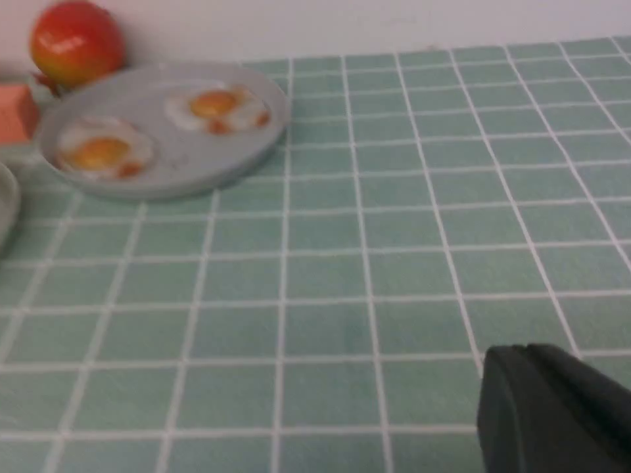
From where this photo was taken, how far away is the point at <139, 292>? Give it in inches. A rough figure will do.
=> 13 inches
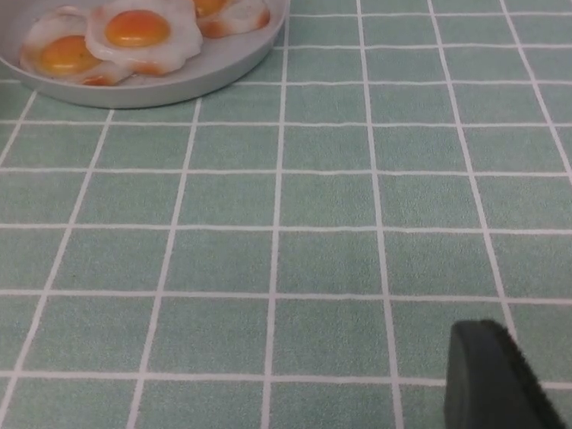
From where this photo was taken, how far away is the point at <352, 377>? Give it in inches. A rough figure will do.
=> 10 inches
